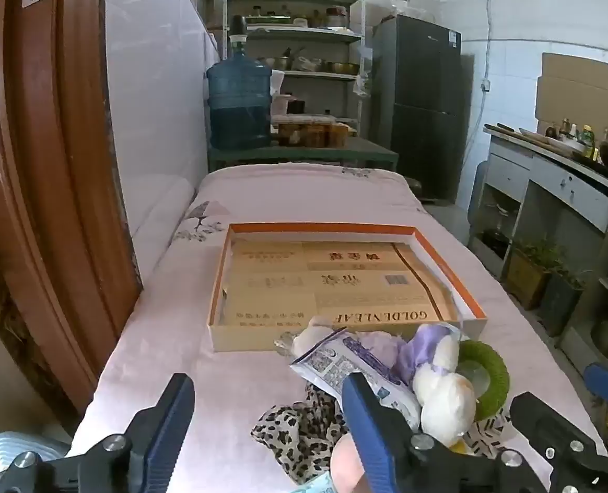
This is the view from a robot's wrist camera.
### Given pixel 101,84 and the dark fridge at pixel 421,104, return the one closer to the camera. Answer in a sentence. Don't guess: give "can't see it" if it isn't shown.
Out of pixel 101,84 and the dark fridge at pixel 421,104, closest to the camera is pixel 101,84.

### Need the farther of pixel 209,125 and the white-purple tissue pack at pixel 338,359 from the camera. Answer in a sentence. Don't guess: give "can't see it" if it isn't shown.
Ranking pixel 209,125 and the white-purple tissue pack at pixel 338,359 by depth, the farther comes out as pixel 209,125.

